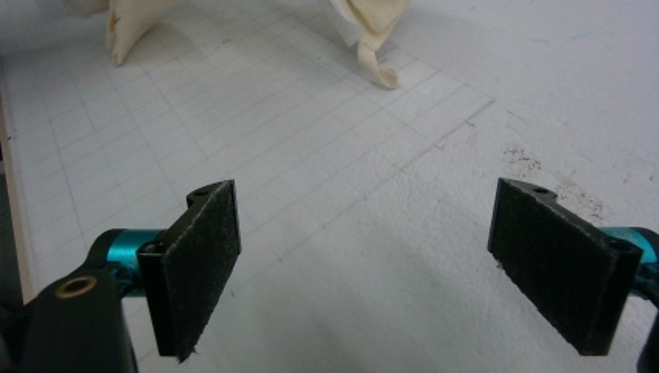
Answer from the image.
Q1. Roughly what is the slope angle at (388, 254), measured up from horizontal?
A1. about 0°

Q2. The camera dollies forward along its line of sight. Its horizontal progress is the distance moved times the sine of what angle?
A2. about 37°

